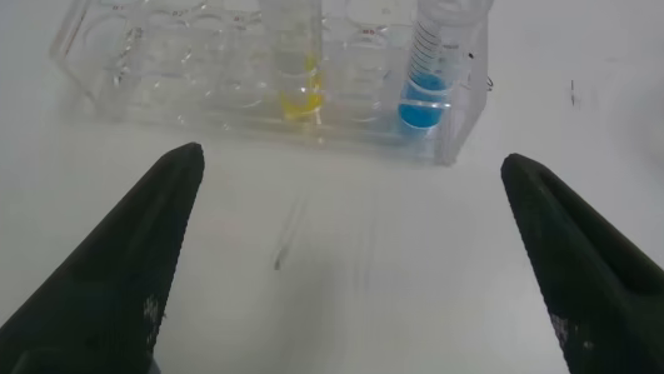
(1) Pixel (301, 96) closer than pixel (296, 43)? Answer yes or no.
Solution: no
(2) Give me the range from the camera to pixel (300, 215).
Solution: 258 mm
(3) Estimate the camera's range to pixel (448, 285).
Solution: 243 mm
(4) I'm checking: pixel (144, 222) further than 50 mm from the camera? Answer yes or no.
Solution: yes
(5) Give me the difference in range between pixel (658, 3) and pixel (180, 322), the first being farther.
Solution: 79 mm
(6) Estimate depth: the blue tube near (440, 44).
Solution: 185 mm
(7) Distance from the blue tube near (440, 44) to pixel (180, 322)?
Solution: 206 mm
